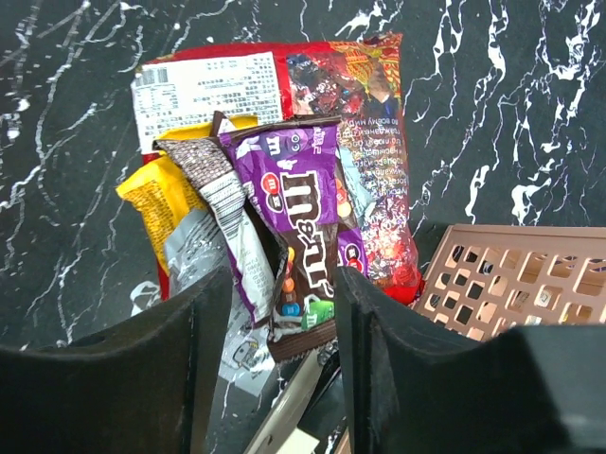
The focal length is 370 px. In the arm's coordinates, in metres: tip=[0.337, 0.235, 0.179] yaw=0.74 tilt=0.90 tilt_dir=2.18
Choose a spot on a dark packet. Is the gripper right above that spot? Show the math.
Dark packet: at (285, 163)
Going straight down, the gripper lands at: (271, 263)
Error right in the image ≈ 0.006 m
Error up in the image ≈ 0.051 m
Image right, in the arm's axes = (cos(yaw), sin(yaw)) = (cos(0.74), sin(0.74)) = (0.738, 0.674)
Image up, in the arm's axes = (-sin(yaw), cos(yaw)) = (-0.674, 0.738)
Move = error right · image right + error up · image up = 0.006 · (0.738, 0.674) + 0.051 · (-0.674, 0.738) = (-0.030, 0.042) m
Target = tip + move = (0.337, 0.235) + (-0.030, 0.042) = (0.307, 0.277) m
Distance to move = √((-0.030)² + 0.042²) = 0.052 m
Lined up (within 0.02 m)? 0.052 ≥ 0.02, so no
